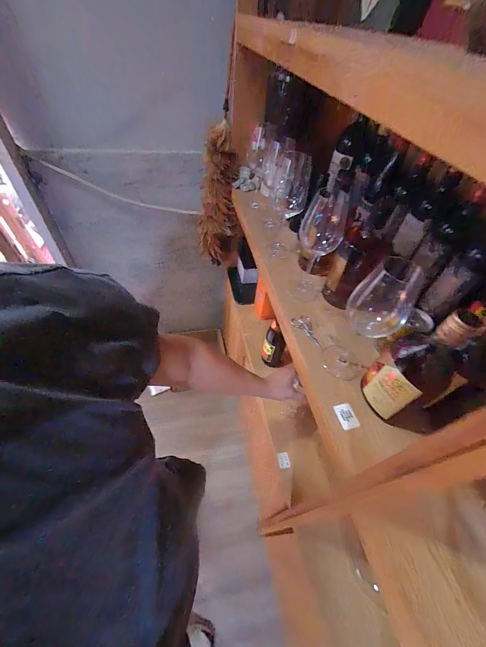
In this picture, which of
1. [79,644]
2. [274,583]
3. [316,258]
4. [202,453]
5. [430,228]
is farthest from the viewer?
[202,453]

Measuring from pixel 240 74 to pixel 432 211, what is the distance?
528 mm

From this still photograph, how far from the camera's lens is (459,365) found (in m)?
0.366

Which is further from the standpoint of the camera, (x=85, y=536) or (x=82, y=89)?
(x=82, y=89)

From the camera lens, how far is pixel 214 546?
3.998 feet

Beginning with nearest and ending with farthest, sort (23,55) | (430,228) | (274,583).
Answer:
(430,228)
(23,55)
(274,583)

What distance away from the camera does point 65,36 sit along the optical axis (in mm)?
692

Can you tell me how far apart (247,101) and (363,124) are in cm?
30.2

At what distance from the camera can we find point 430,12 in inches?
17.65

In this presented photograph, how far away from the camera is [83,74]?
0.752 meters

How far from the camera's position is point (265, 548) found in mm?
1184

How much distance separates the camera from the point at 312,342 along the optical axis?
20.93 inches

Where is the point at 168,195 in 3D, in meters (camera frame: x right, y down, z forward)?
(-0.287, -0.494, 1.037)

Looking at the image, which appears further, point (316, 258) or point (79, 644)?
point (316, 258)

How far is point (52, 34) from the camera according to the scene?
696mm

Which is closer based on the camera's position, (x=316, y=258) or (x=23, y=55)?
(x=316, y=258)

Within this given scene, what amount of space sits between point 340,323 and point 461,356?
220 mm

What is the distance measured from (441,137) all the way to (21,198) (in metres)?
1.132

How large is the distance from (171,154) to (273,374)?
0.806 metres

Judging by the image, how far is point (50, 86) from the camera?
2.615 ft

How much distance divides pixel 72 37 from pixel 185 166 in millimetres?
391

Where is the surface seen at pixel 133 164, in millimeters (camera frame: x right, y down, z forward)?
(-384, -557, 943)

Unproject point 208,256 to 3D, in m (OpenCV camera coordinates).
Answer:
(-0.155, -0.306, 1.223)
